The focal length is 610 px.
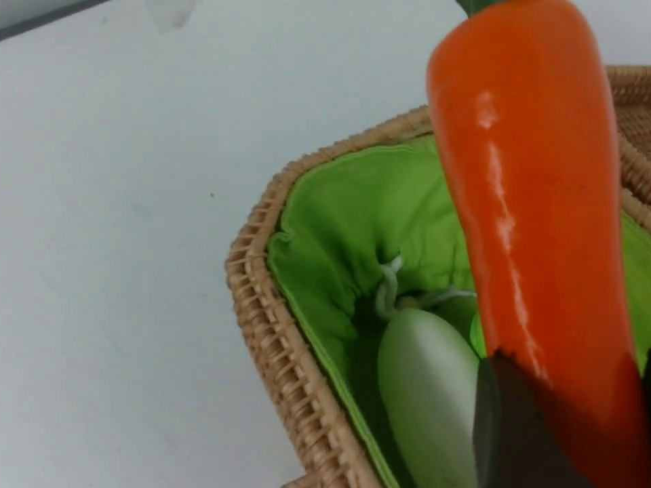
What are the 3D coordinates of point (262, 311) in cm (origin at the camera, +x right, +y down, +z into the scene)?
(-2.5, 2.7, 24.4)

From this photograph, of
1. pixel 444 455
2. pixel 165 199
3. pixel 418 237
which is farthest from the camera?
pixel 165 199

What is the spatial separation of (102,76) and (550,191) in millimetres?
498

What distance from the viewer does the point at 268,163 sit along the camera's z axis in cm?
45.4

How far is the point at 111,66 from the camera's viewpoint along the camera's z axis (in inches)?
21.12

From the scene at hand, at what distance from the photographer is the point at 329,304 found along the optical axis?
0.30 m

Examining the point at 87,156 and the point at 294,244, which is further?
the point at 87,156

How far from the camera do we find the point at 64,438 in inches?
13.77

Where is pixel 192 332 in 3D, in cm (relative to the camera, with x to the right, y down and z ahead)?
(-8.1, 5.4, 37.9)

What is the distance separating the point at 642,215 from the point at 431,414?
12.2cm

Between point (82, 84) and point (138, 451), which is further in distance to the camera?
point (82, 84)

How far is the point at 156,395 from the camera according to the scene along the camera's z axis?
358 mm

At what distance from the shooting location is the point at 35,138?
0.49m

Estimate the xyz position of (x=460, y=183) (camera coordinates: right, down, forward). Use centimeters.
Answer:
(2.6, -1.2, 11.9)

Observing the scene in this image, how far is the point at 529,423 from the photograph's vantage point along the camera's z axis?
0.293ft

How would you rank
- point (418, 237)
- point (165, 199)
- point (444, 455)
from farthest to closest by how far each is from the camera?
point (165, 199) > point (418, 237) > point (444, 455)

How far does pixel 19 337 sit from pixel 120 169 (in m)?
0.14

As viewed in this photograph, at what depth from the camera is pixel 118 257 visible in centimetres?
41.9

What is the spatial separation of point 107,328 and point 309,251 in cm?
17.3

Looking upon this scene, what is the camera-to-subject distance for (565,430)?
10.6 centimetres

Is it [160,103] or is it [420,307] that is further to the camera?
[160,103]

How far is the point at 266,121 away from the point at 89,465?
270 millimetres

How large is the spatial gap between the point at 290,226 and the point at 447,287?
114 millimetres
